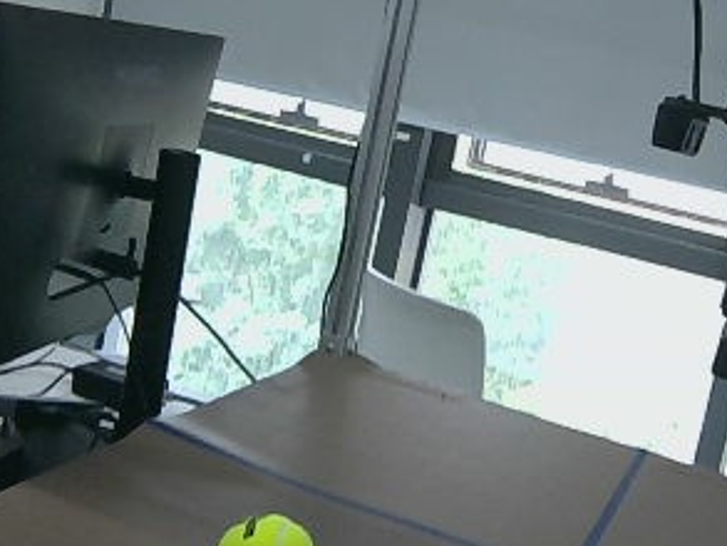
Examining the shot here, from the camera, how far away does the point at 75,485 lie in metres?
0.915

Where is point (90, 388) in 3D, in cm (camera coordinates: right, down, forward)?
(-29.1, 12.3, 127.7)

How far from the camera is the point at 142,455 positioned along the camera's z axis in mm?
997

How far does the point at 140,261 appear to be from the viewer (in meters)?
1.269

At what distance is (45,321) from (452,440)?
413 millimetres

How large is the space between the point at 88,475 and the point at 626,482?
532 mm

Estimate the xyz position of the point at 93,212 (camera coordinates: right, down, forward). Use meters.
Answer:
(-0.262, -0.060, 1.147)

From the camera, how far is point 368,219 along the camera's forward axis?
1.349 metres

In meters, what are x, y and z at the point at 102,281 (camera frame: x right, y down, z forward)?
(-0.264, 0.008, 1.203)

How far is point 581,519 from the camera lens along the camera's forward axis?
1.043 meters

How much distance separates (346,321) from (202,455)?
39.5cm

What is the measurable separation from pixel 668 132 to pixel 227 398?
0.583 m

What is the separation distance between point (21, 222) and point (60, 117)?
0.321ft

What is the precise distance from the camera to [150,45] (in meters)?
1.178

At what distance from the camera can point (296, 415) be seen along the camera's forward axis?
45.89 inches

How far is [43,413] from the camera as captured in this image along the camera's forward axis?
46.71 inches

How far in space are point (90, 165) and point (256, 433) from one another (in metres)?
0.298

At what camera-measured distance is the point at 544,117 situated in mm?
2597
